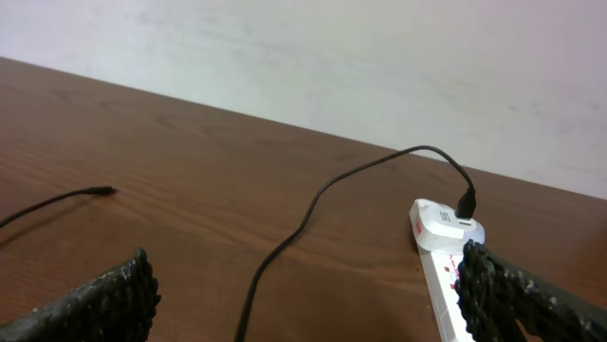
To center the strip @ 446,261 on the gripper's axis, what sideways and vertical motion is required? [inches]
It's 5.9 in to the right and 5.8 in down.
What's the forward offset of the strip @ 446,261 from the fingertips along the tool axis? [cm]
17.8 cm.
